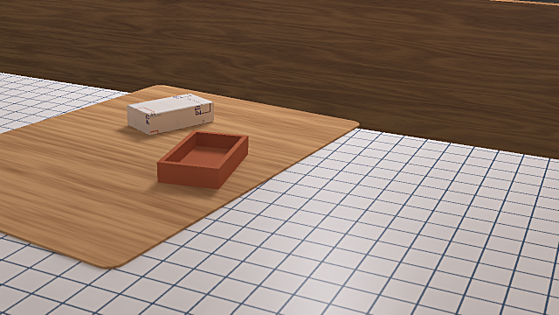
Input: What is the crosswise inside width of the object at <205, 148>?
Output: roughly 4.7 centimetres
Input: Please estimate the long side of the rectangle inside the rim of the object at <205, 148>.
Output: roughly 8.4 centimetres
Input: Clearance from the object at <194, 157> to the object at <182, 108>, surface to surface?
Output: roughly 5.9 centimetres
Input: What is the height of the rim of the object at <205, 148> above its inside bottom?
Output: roughly 1.4 centimetres
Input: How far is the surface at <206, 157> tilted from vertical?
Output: roughly 90°
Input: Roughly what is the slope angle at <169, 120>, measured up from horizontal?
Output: roughly 90°
